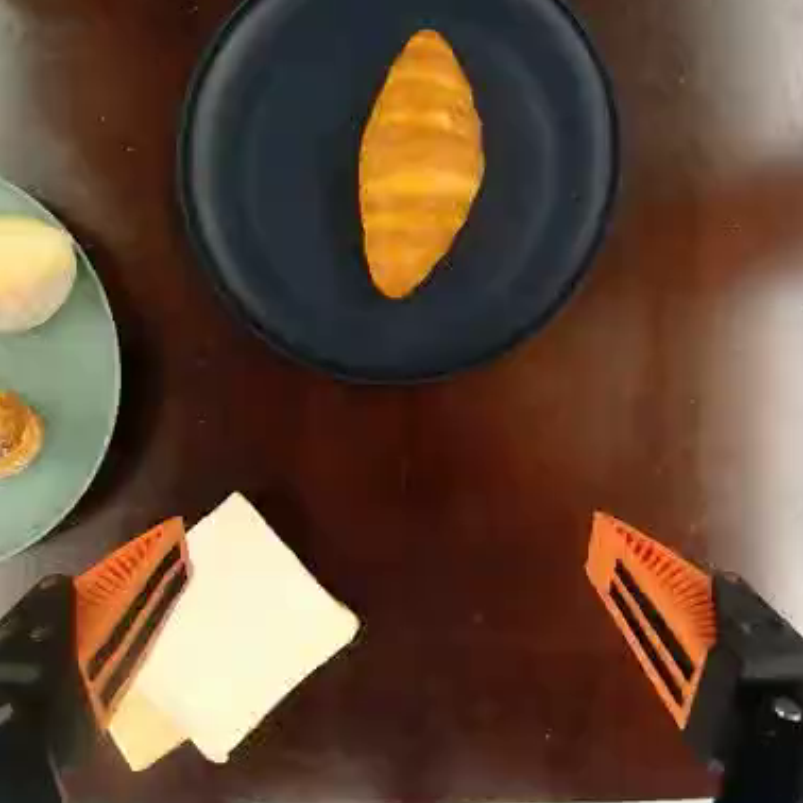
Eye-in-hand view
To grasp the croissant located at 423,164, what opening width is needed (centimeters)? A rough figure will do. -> around 7 cm
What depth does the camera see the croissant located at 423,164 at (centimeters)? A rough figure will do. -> around 26 cm
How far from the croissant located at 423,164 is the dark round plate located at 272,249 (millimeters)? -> around 106 mm
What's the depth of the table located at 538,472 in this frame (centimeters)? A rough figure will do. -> around 31 cm
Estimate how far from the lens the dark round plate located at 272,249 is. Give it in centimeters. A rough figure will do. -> around 31 cm
